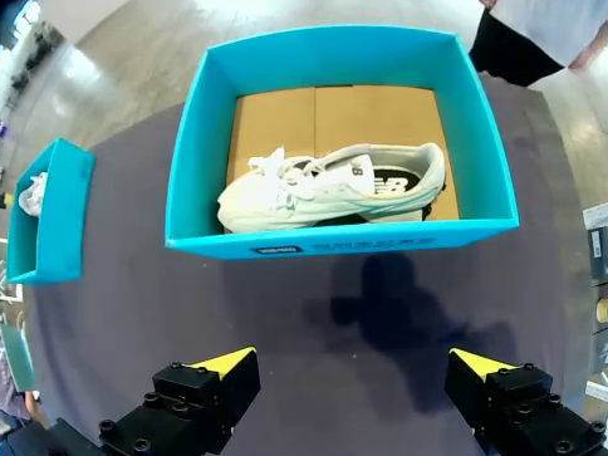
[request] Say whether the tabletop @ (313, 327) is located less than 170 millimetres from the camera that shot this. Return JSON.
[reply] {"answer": false}
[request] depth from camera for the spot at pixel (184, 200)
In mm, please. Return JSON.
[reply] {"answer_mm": 292}
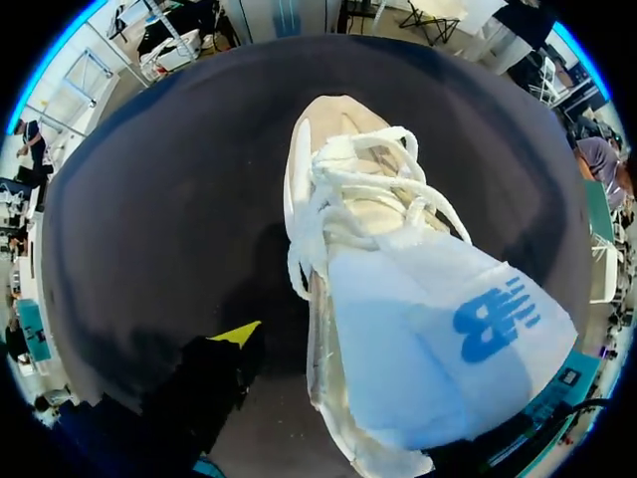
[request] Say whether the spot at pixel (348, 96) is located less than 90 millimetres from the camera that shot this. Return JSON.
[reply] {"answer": false}
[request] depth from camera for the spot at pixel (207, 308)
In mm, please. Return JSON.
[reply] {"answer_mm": 176}
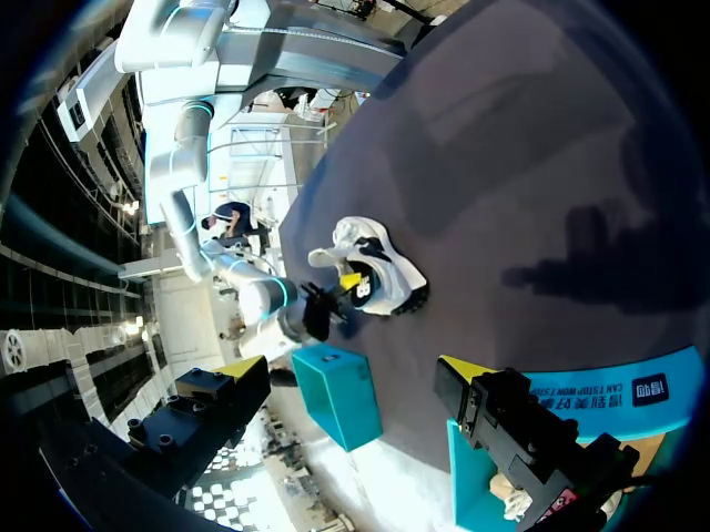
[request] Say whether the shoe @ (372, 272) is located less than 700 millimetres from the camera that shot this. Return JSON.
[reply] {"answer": true}
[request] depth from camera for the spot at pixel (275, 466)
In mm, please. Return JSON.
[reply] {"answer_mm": 5724}
